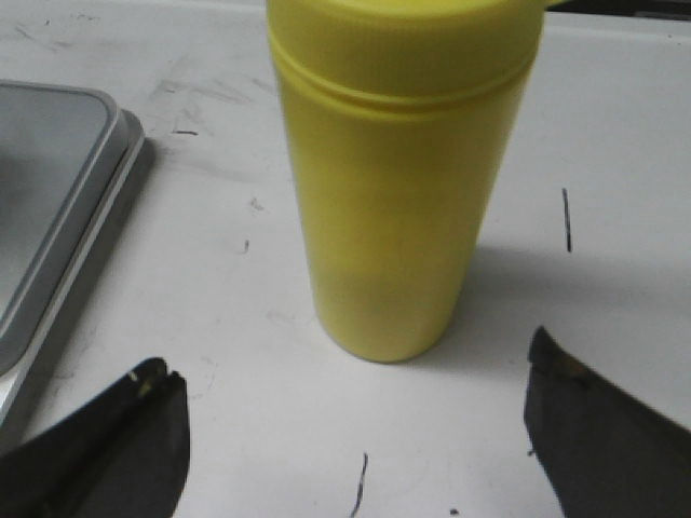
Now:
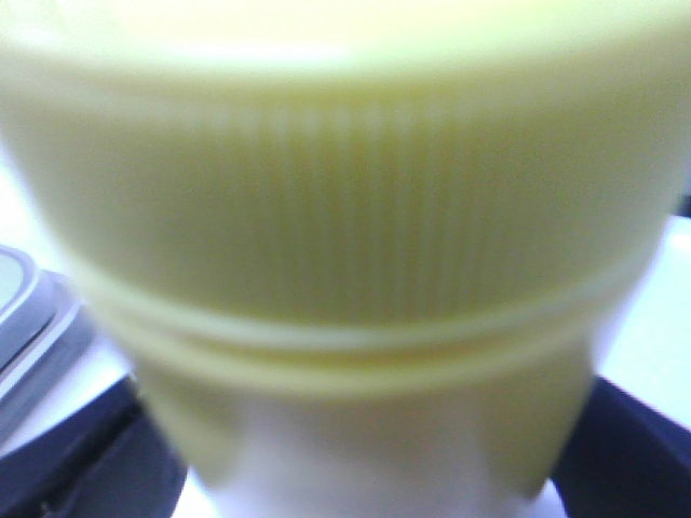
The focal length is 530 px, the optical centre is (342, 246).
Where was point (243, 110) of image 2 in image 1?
out of view
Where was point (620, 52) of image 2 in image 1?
out of view
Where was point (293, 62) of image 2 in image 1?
out of view
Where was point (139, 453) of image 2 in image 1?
on the gripper
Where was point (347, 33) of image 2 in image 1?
out of view
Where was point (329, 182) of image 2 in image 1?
out of view
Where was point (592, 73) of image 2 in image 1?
out of view
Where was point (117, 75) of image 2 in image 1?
out of view
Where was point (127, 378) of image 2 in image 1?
on the gripper
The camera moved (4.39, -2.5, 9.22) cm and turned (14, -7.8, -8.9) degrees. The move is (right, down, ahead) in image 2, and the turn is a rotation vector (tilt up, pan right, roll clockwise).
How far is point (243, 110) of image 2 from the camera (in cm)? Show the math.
Same point in image 1: out of view, so can't triangulate
Depth ≈ 9.5 cm
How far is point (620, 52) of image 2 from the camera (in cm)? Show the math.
Same point in image 1: out of view, so can't triangulate
Depth ≈ 16.0 cm
